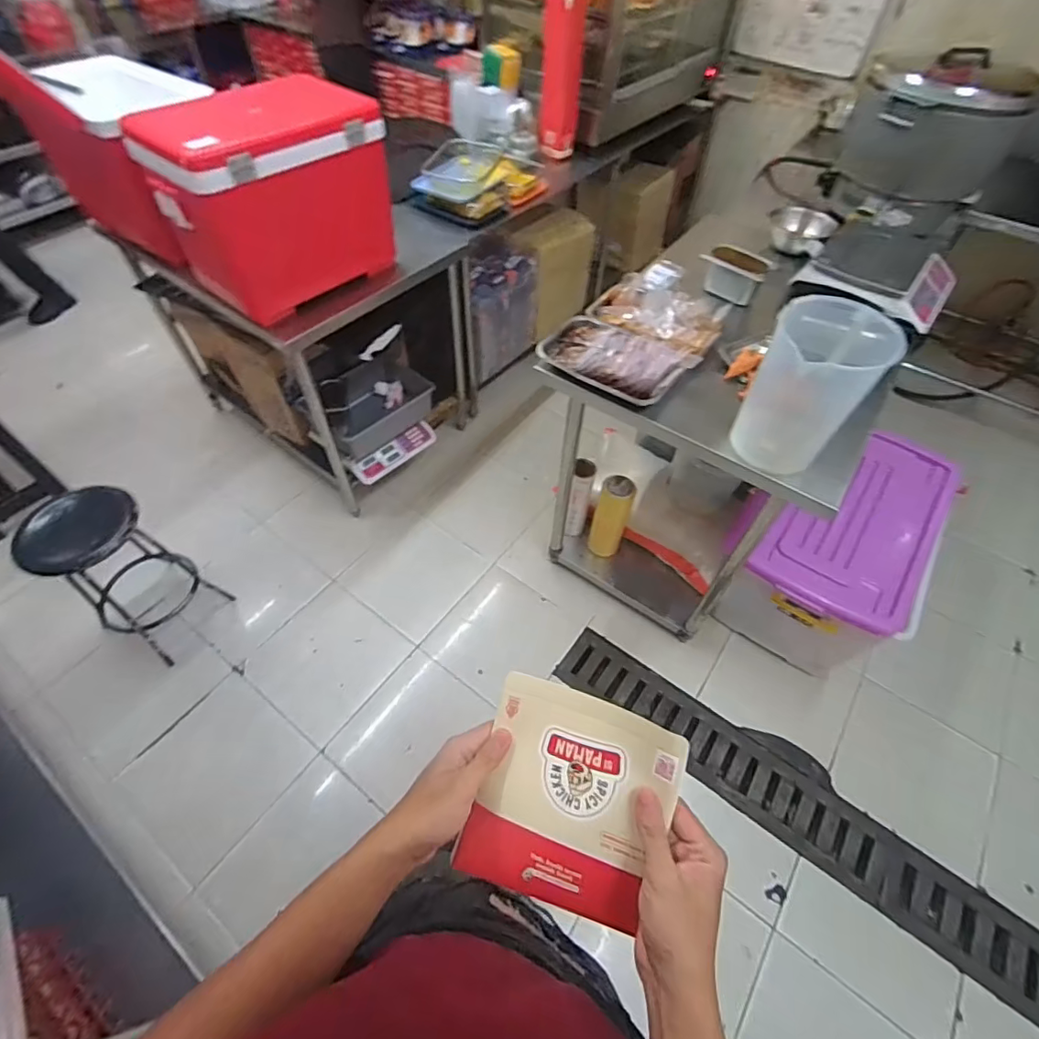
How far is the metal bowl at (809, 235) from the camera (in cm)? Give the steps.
Endpoints: (770, 224), (840, 224)
Real span ≈ 20.4 cm
Span in the image = 840 - 770 = 70 px
Focal length ≈ 520 px
Depth = focal length × real span / span in the image = 520 × 20.4 / 70 = 151.5 cm
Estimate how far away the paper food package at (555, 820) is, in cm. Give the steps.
Endpoints: (602, 700), (539, 901)
Real span ≈ 18.5 cm
Span in the image = √((602 - 539)² + (901 - 700)²) = 211 px
Depth = focal length × real span / span in the image = 520 × 18.5 / 211 = 45.6 cm
